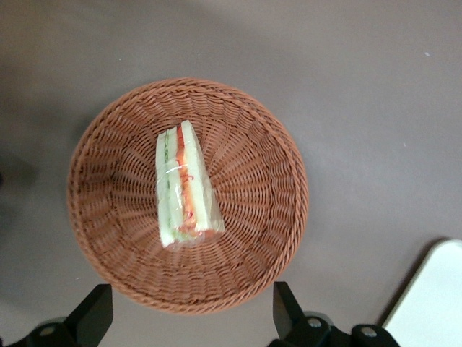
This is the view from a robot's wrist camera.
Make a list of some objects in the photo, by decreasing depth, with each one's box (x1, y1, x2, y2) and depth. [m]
- white rectangular board: [383, 240, 462, 347]; 0.420 m
- brown wicker basket: [68, 78, 308, 314]; 0.374 m
- wrapped sandwich: [156, 121, 225, 248]; 0.275 m

